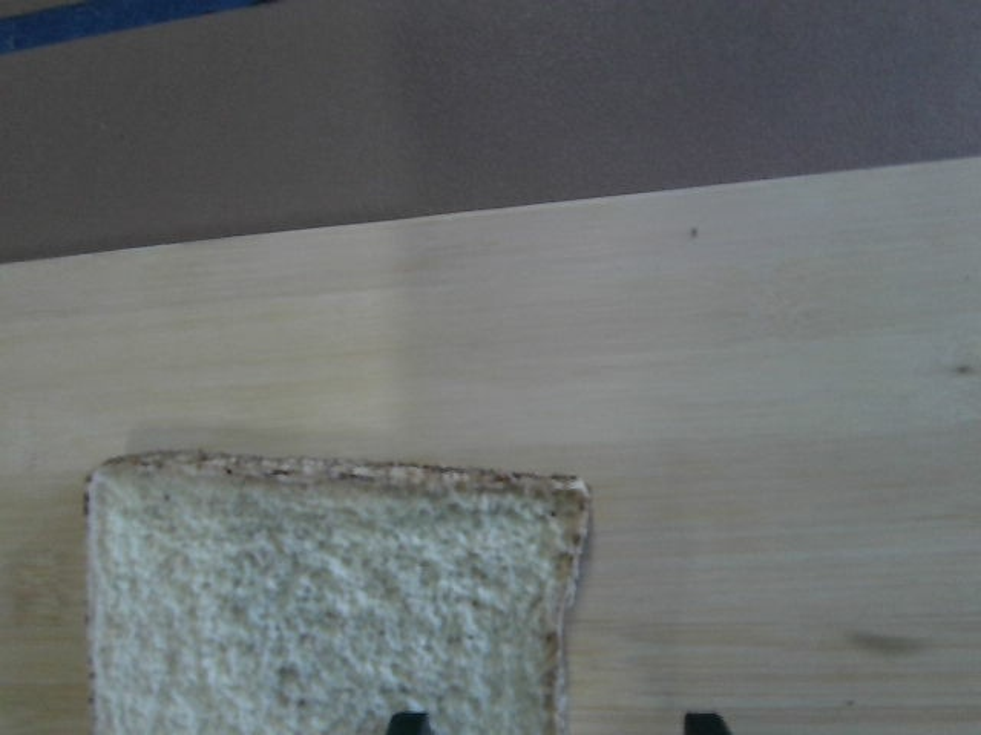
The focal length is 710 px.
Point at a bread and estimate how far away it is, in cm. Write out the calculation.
Location: (273, 596)
Endpoints: (89, 593), (572, 593)
Size in pixels = 572 - 89 = 483 px
Actual size ≈ 11.0 cm
Depth = focal length · actual size / size in pixels = 710 · 11.0 / 483 = 16.2 cm
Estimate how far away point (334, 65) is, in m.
0.182
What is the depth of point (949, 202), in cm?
14.7
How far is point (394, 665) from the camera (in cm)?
15.1
